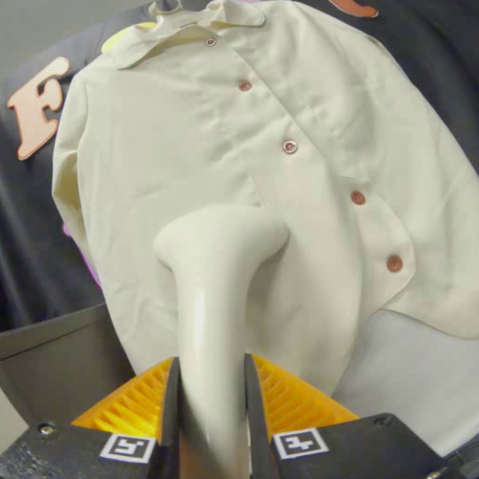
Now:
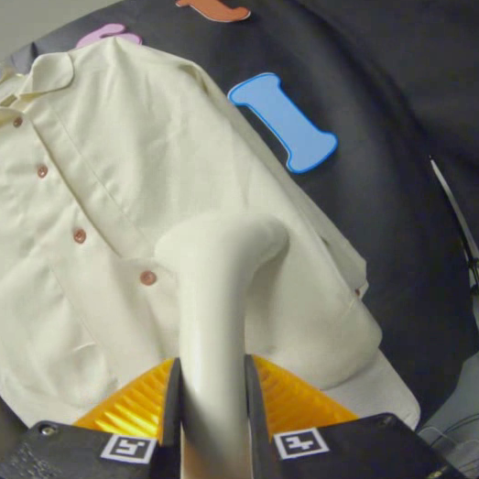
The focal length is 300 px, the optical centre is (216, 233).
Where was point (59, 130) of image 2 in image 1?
[260, 57]
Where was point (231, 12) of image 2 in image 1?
[360, 8]
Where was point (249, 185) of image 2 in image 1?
[438, 140]
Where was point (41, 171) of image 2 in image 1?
[243, 85]
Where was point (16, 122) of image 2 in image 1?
[208, 41]
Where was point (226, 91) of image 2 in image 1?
hidden
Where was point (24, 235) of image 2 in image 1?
[218, 139]
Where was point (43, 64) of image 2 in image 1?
[229, 4]
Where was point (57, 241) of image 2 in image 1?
[261, 148]
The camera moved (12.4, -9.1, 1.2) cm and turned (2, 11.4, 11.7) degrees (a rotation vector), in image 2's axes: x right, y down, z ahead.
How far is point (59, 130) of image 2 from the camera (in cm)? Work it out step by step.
Match in image 1: (260, 57)
Lens distortion: too large to triangulate
Estimated depth: about 29.1 cm
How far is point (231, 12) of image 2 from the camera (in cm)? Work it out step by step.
Match in image 1: (360, 8)
Lens distortion: too large to triangulate
Estimated depth: about 69.9 cm
